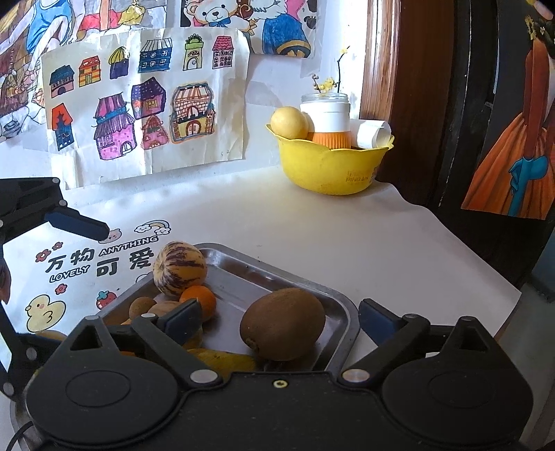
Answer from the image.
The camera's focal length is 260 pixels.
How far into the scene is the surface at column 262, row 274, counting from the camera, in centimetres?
It's roughly 25 centimetres from the lens.

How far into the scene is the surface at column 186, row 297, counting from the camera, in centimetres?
It's roughly 21 centimetres from the lens.

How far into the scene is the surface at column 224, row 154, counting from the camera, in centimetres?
It's roughly 46 centimetres from the lens.

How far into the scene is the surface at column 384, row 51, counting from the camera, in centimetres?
It's roughly 35 centimetres from the lens.

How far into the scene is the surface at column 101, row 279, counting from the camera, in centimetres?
It's roughly 25 centimetres from the lens.

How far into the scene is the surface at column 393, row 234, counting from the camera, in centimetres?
It's roughly 33 centimetres from the lens.

